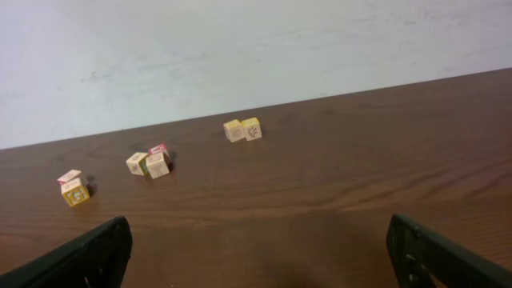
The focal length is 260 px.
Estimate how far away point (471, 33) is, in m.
0.509
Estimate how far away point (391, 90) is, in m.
0.555
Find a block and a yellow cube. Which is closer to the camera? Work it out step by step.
Block: pixel (74, 190), depth: about 41.5 cm
Yellow cube: pixel (250, 123), depth: about 48.8 cm
Depths: 41.5 < 48.8
Closer: block
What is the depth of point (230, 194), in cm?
37.3
